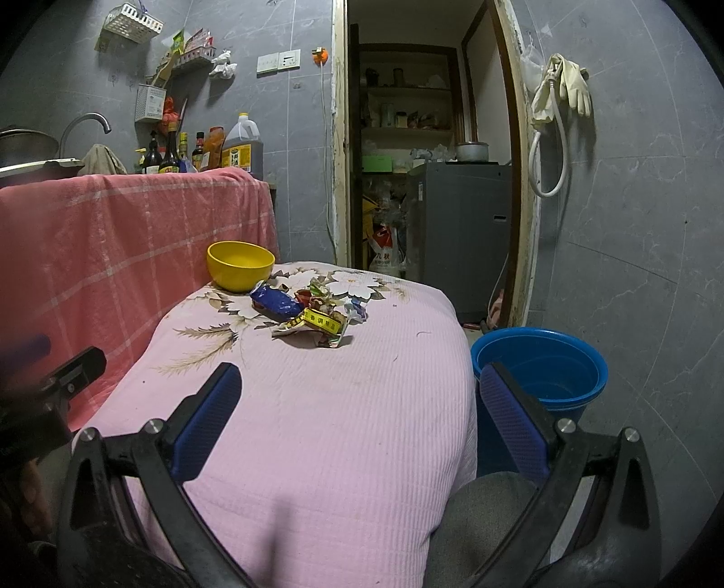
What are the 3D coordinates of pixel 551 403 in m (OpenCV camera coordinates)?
(0.263, 0.157, 0.284)

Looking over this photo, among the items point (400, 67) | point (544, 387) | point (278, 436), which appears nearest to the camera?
point (278, 436)

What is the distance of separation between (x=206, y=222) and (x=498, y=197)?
4.196 ft

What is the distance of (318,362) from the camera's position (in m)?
0.305

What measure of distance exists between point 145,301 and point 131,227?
0.121 m

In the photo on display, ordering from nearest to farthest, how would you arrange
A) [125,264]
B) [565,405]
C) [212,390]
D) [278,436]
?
[212,390], [278,436], [565,405], [125,264]

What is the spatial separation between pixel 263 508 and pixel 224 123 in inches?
44.92

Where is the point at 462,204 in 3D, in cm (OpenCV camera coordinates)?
(50.8, -39.7, 122.8)

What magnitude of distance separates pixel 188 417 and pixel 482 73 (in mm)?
2157

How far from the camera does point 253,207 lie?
2.321 feet

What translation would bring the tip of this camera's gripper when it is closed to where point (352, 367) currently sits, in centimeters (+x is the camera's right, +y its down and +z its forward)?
(-0.6, 5.1, 16.9)

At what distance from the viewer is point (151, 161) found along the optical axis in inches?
27.67

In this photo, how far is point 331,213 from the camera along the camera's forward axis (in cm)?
93.5

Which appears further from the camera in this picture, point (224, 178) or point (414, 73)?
point (414, 73)

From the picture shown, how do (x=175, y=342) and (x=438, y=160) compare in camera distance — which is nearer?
(x=175, y=342)

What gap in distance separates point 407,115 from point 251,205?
181.5 centimetres

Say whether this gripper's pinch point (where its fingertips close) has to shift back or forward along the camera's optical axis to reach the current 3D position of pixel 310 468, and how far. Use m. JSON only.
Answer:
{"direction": "forward", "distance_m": 0.038}

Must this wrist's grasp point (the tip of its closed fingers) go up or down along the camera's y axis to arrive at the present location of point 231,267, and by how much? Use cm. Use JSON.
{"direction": "up", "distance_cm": 7.2}

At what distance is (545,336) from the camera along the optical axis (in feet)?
1.587

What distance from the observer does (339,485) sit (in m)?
0.155

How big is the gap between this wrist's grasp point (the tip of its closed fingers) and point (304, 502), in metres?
0.111

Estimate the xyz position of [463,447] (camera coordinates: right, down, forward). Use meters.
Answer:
(0.102, 0.154, 0.221)

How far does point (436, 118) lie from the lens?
1.875m

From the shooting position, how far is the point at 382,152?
2046mm

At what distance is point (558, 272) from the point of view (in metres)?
0.860

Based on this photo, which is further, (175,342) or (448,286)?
(448,286)

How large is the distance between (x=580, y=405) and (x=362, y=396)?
32.4cm
